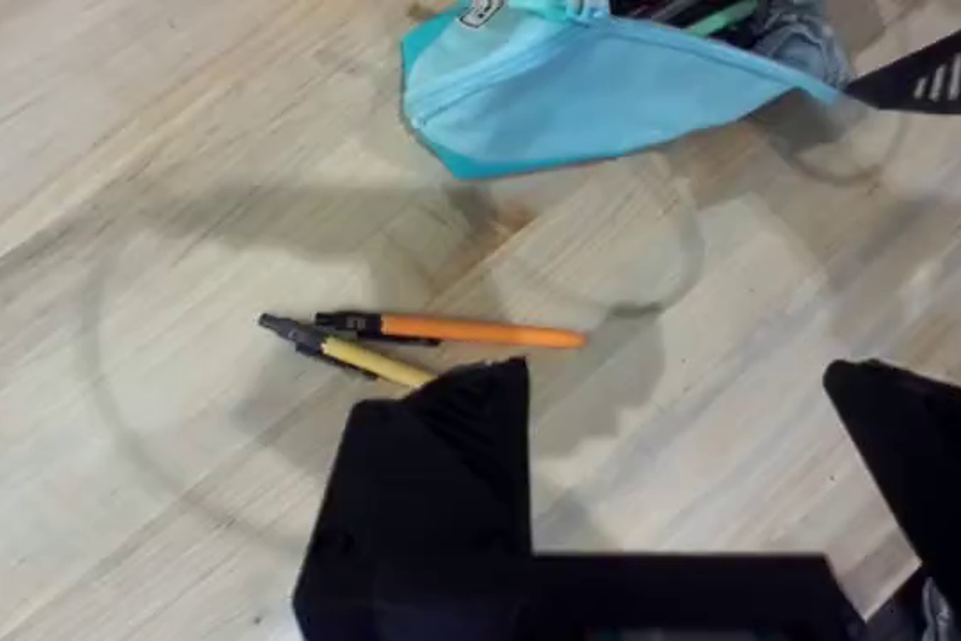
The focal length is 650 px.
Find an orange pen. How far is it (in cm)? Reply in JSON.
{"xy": [404, 328], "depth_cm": 33.9}
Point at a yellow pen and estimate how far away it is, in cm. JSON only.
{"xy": [314, 340], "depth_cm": 32.8}
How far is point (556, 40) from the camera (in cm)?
26.0
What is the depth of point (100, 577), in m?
0.318
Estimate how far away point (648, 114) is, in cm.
32.9
